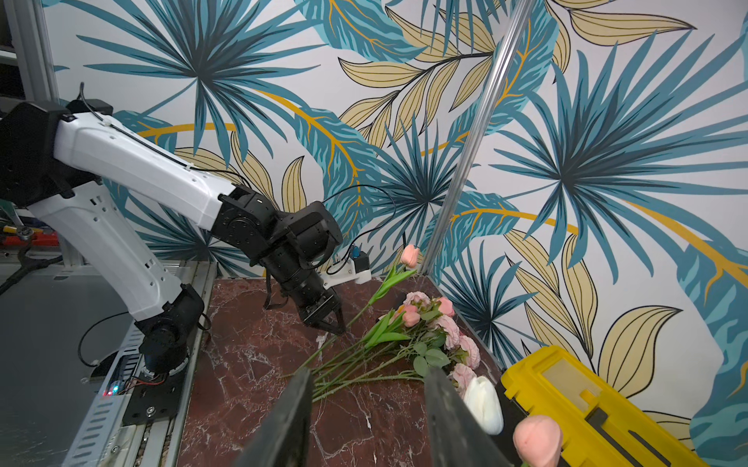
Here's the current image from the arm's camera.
[INFO] gripper tip distance to the coral-pink tulip at (538, 436): 228 mm
[INFO] the white tulip at (481, 399) from gripper fingertips: 206 mm
